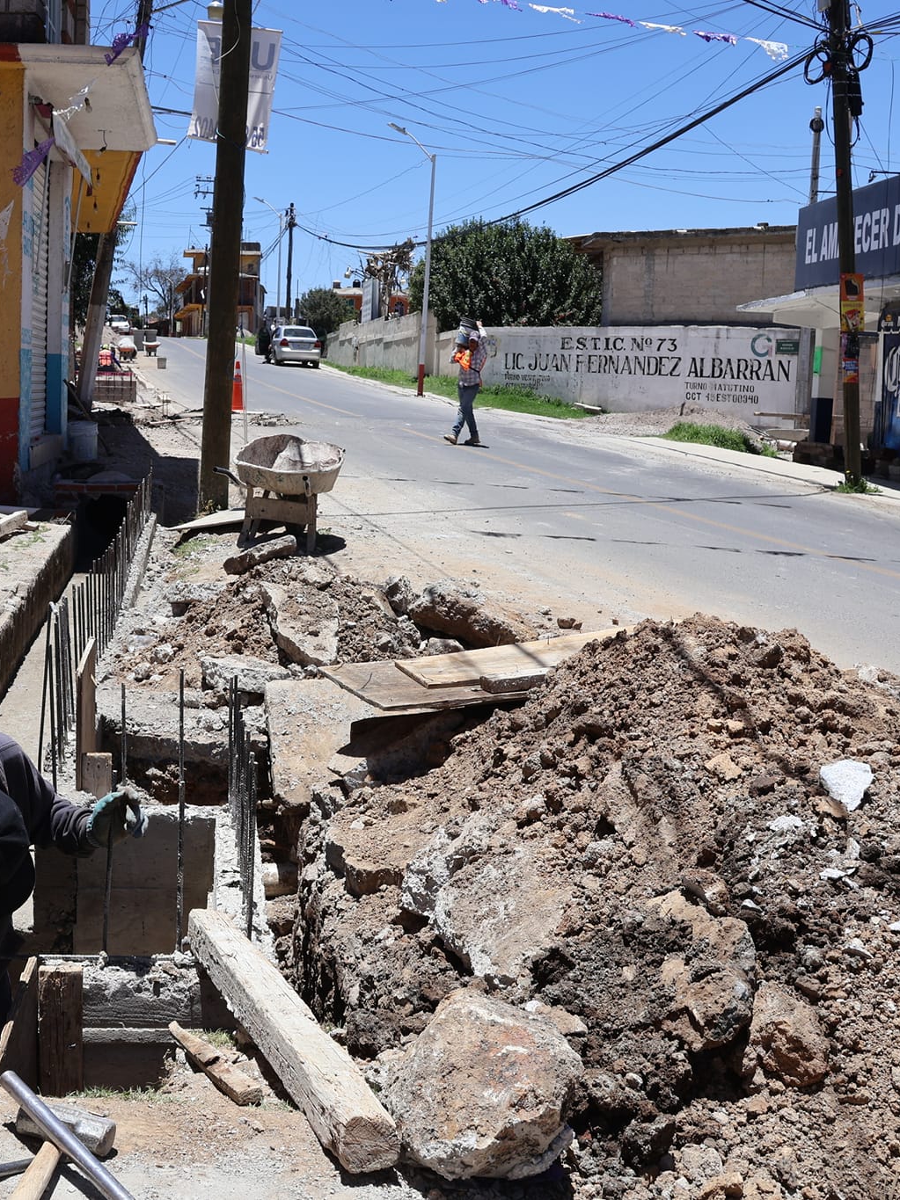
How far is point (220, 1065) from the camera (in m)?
3.945
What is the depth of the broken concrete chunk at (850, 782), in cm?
435.2
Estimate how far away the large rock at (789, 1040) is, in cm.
362.5
